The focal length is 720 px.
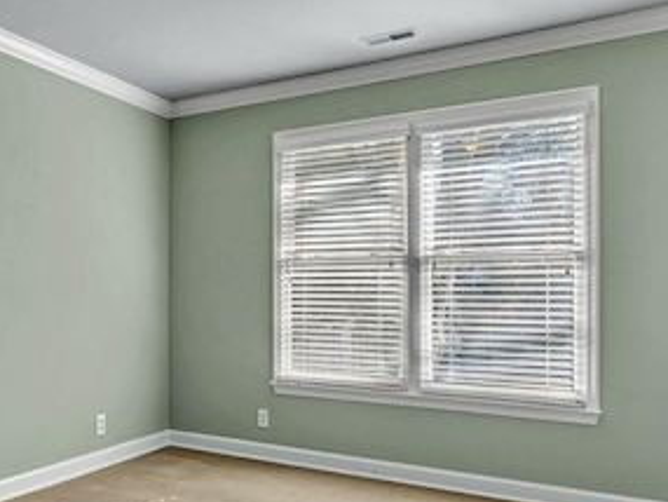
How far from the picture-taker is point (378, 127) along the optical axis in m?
4.74

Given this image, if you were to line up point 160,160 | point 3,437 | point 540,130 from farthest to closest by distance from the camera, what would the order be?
point 160,160, point 540,130, point 3,437

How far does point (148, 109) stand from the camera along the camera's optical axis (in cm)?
513

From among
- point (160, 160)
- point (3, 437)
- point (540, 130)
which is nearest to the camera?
point (3, 437)

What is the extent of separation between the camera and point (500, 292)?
14.5 ft

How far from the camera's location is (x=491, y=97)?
14.7 ft

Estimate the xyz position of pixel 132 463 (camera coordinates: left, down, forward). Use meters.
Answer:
(1.37, 1.45, 4.64)

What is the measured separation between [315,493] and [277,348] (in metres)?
1.12

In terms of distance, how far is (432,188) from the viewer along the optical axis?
461cm

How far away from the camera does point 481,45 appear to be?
4.50m

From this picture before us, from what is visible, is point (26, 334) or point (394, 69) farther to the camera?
point (394, 69)

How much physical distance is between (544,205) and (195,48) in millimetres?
2174

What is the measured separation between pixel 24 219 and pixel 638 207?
3347 millimetres

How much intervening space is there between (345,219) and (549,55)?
1.46 m

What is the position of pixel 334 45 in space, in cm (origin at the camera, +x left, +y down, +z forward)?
(3, -119, 439)

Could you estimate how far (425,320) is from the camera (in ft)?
15.1

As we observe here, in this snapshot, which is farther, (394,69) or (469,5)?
(394,69)

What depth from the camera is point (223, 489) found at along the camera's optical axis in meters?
4.16

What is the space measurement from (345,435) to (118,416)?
155 centimetres

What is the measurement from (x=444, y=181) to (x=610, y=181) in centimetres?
86

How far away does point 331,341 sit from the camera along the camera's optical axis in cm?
483

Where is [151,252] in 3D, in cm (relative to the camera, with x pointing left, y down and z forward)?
(135, 1, 513)

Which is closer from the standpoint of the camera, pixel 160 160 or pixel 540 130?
pixel 540 130
